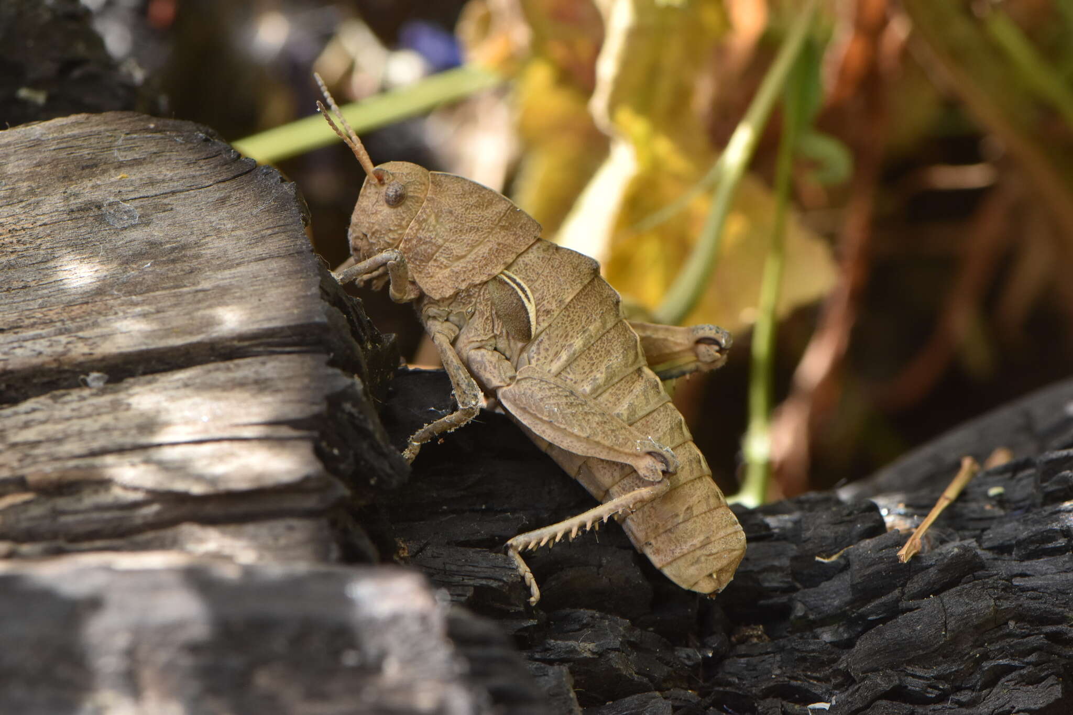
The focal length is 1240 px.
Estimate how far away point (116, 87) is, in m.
0.113
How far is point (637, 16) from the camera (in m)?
0.123
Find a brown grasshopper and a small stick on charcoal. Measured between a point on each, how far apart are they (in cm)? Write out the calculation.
Brown grasshopper: pixel (548, 360), depth ~ 9.8 cm
Small stick on charcoal: pixel (940, 506), depth ~ 9.6 cm
Difference across the image ~ 3.2 cm
Depth difference = 9.8 - 9.6 = 0.2 cm
Total distance = sqrt(difference across the image**2 + depth difference**2) = sqrt(3.2**2 + 0.2**2) = 3.2 cm
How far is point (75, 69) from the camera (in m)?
0.112
